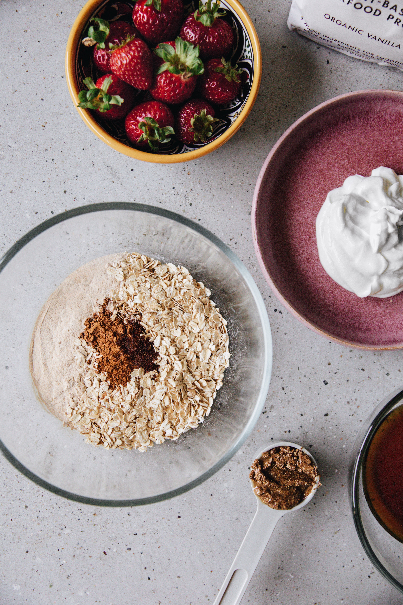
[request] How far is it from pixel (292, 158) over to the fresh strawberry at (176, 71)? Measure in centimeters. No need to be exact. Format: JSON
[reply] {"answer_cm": 10}
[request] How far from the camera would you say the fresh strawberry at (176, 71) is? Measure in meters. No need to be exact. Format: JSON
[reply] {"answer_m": 0.26}
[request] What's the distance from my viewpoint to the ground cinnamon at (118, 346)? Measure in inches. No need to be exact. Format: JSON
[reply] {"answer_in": 12}
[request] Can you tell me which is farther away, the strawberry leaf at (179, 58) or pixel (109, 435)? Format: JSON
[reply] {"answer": "pixel (109, 435)"}
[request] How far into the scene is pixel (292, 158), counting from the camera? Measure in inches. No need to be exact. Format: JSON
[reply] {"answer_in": 12}
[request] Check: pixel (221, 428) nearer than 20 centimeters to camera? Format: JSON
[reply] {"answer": false}
